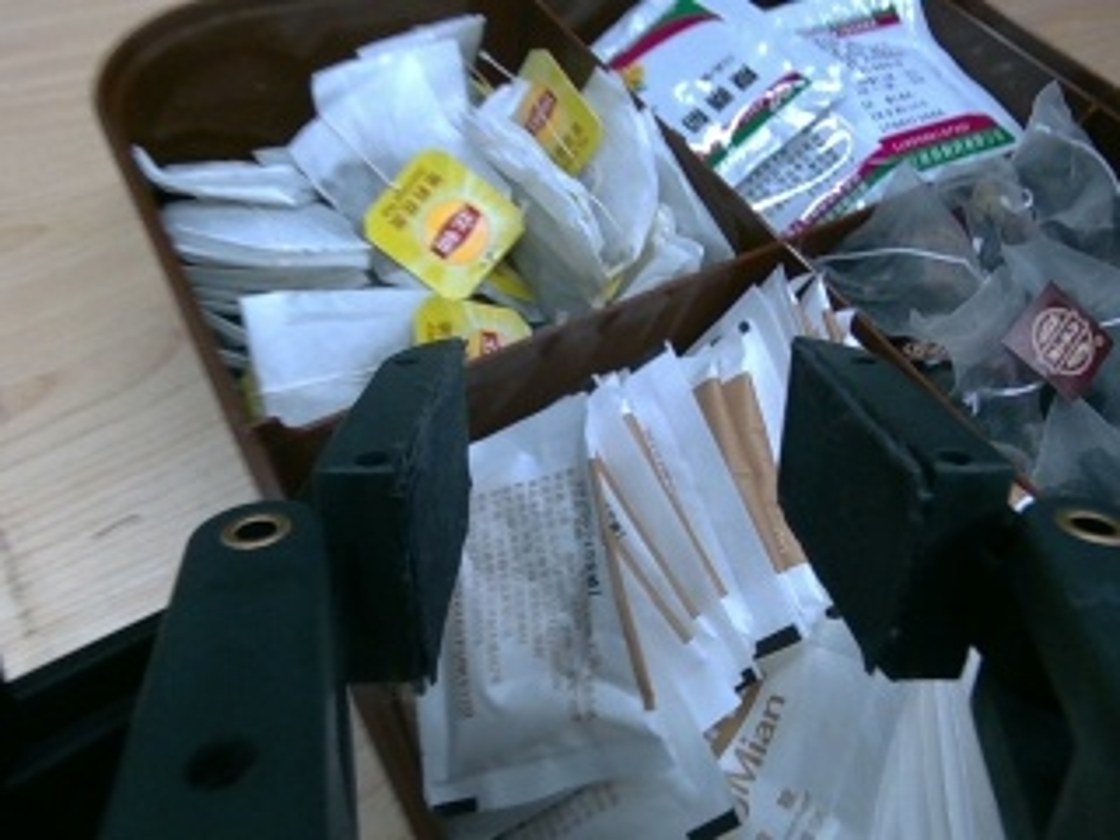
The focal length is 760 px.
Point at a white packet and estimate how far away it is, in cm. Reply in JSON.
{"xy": [540, 726], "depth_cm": 12.9}
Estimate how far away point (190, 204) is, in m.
0.174
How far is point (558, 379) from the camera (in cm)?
16.4
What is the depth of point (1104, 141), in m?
0.221
